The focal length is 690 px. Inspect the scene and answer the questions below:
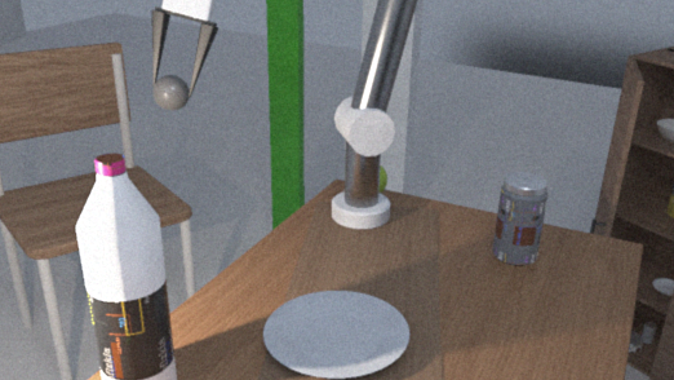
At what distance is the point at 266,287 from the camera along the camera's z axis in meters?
1.111

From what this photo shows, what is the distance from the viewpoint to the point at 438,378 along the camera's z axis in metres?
0.908

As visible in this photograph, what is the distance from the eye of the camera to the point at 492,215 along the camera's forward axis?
136.2 cm

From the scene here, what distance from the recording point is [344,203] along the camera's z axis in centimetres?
131.4

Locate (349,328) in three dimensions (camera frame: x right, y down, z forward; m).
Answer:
(0.019, 0.203, 1.001)

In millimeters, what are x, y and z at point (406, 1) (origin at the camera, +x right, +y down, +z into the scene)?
(117, -313, 1156)

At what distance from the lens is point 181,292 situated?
2.438 metres

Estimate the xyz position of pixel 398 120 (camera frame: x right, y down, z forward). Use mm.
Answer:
(246, -273, 2728)

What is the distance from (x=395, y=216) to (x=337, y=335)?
40.8cm

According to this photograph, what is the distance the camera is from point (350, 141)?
1217mm

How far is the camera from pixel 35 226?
188.8 centimetres

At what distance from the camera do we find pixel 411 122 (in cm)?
275.8

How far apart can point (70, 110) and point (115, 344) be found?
1438 millimetres

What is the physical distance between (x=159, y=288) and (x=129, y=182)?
0.430 feet

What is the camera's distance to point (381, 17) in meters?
1.172
